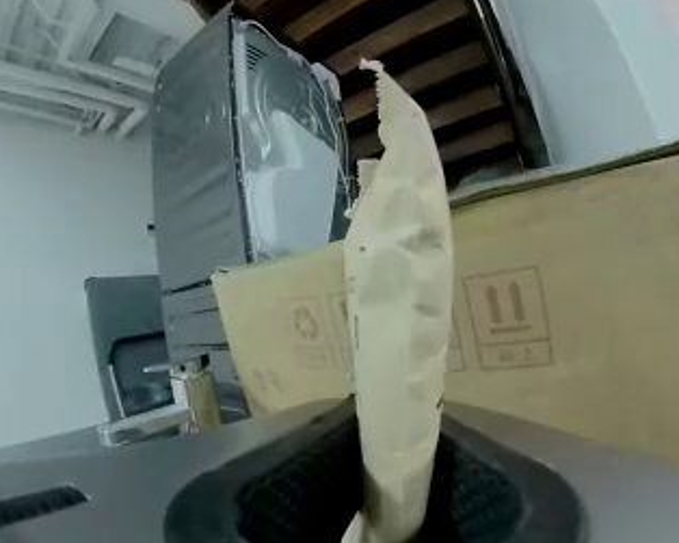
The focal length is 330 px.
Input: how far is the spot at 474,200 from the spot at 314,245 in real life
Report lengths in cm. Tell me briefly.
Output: About 73.1 cm, straight-line.
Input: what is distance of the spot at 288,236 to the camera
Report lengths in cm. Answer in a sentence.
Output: It's about 83.2 cm away.
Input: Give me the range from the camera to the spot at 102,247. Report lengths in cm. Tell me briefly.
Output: Estimated at 211.0 cm.
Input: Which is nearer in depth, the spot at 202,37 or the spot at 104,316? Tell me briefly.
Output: Going with the spot at 202,37.
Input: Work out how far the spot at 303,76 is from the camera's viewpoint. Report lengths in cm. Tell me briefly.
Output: 106.6 cm from the camera.
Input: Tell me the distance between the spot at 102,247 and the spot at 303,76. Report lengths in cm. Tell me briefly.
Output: Around 194.8 cm.
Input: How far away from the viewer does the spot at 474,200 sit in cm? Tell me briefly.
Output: Approximately 19.4 cm.
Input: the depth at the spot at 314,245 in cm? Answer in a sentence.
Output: I'd estimate 90.8 cm.
